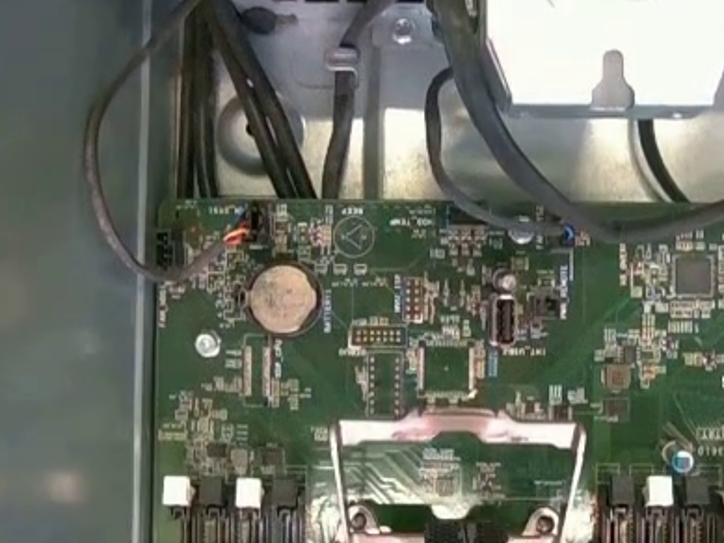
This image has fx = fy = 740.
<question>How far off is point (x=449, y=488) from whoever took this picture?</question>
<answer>22.0 centimeters</answer>
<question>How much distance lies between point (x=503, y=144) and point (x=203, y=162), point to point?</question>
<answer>11.6 centimeters</answer>
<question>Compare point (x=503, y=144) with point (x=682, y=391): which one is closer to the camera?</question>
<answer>Point (x=503, y=144)</answer>
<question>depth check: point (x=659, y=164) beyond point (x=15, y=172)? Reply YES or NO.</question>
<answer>YES</answer>
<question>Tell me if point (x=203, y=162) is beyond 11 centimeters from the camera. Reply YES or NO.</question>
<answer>YES</answer>
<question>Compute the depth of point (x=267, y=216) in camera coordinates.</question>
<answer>22.8 centimeters</answer>
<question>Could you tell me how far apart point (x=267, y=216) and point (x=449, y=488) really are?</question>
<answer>9.9 centimeters</answer>
